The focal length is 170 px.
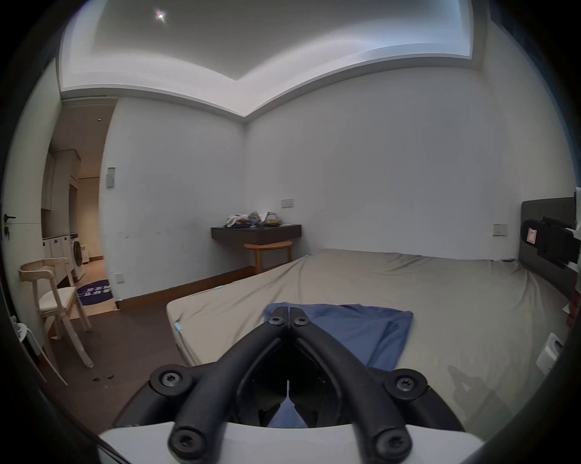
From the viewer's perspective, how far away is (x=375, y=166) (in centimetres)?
135.6

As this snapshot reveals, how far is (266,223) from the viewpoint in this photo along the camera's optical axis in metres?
1.767

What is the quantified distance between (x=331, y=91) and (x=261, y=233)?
1.750m

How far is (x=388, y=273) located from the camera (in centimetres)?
92.3

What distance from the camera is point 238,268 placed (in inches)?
92.84

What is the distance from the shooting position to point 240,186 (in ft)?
7.742

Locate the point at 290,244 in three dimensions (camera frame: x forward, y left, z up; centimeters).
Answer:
(154.8, 0.1, -10.7)

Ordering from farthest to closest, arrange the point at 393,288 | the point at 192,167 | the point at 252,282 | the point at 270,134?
1. the point at 270,134
2. the point at 192,167
3. the point at 252,282
4. the point at 393,288

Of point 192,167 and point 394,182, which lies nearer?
point 394,182

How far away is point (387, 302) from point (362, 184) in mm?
1154

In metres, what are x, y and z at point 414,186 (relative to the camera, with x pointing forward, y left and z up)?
(1.175, -1.039, 0.389)

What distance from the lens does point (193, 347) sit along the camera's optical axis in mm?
385

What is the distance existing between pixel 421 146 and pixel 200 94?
268.2cm

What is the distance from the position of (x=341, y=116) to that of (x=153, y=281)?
8.737 ft

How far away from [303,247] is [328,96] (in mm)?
1761

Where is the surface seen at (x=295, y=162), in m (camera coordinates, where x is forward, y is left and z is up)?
(1.872, -0.048, 0.813)

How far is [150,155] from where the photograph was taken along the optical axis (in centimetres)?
136.0

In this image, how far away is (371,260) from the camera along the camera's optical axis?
1201 millimetres

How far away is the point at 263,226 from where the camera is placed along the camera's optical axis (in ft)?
5.603

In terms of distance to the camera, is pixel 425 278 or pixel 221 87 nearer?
pixel 425 278

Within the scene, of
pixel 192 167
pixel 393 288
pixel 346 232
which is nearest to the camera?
pixel 393 288

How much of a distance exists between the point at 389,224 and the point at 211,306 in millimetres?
1447

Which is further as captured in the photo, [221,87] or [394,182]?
[221,87]
